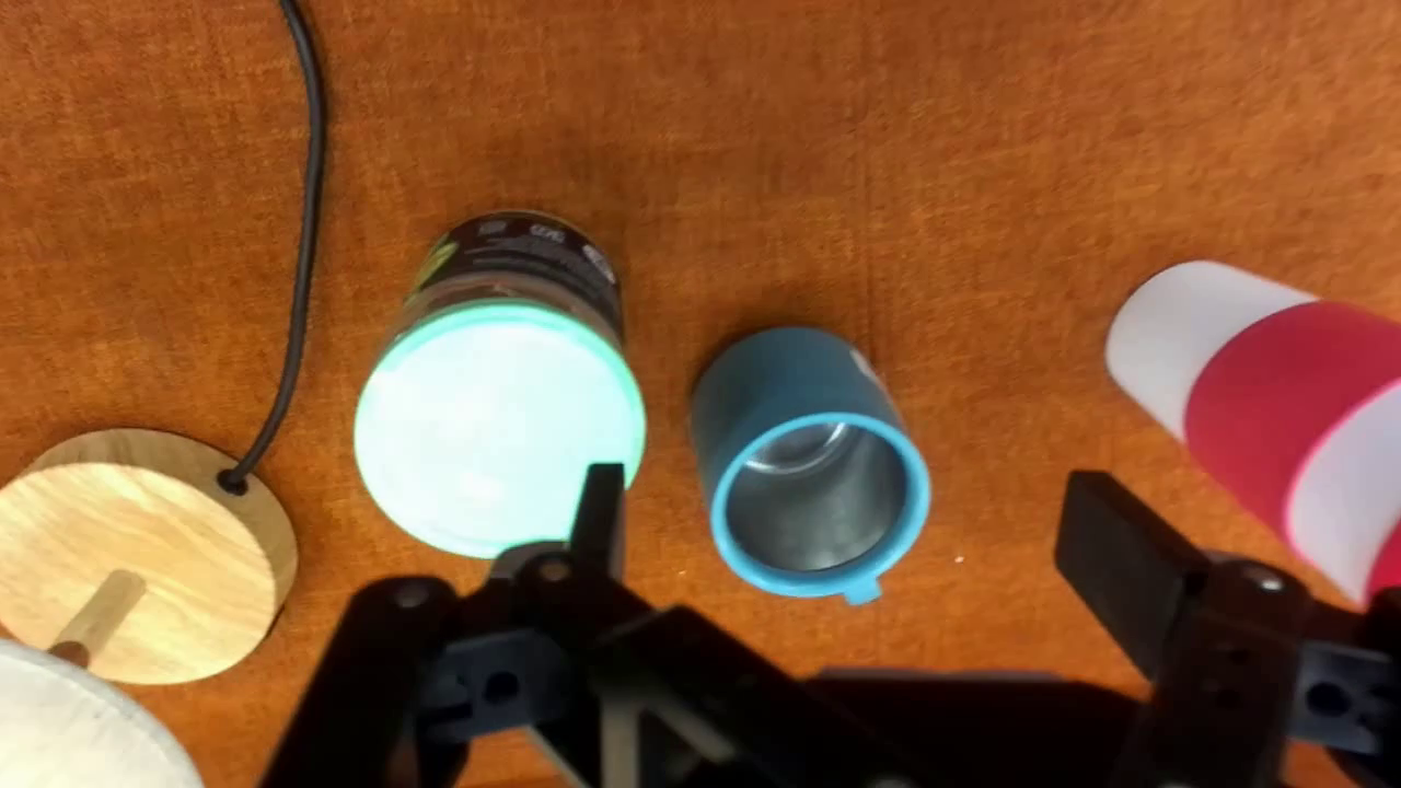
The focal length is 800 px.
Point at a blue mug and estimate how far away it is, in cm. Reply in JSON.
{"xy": [800, 406], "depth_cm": 28.9}
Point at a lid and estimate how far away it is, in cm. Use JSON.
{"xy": [493, 426], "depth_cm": 24.2}
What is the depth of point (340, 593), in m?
0.410
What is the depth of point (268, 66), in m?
0.295
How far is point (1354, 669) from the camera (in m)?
0.111
